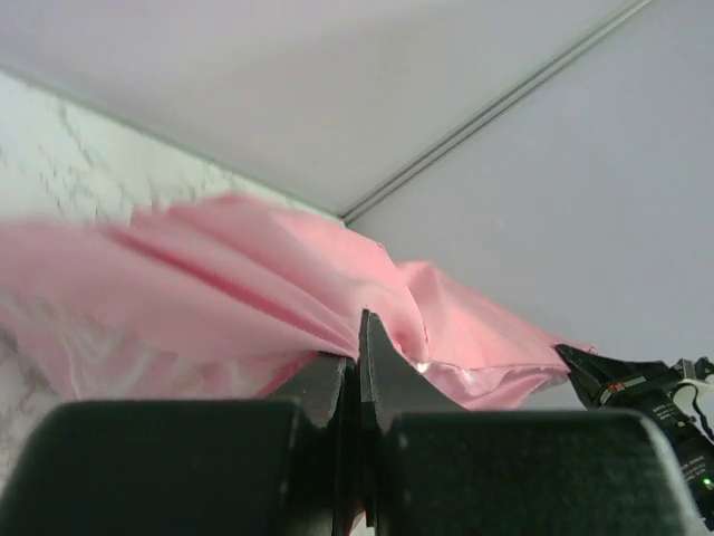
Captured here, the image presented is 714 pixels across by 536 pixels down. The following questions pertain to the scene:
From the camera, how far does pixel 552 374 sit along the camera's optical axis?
52.1 centimetres

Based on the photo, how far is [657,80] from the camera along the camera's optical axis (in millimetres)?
795

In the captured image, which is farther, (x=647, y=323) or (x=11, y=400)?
(x=647, y=323)

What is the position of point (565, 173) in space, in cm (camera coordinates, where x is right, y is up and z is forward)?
(39.7, 19.0, 85.5)

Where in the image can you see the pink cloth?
(224, 280)

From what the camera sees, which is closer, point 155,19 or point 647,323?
point 155,19

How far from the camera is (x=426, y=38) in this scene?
0.72 metres

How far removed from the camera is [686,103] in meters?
0.77

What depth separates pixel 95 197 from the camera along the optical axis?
0.50 meters

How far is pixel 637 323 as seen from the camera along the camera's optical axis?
2.475 feet

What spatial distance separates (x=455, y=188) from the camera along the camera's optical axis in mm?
972

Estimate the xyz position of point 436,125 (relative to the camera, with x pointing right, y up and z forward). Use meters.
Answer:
(0.156, 0.308, 0.928)

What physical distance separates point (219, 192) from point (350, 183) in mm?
359

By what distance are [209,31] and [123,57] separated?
11.4 cm

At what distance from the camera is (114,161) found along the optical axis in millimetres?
555

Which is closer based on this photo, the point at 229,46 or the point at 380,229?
the point at 229,46

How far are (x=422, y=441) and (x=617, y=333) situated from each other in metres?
0.87
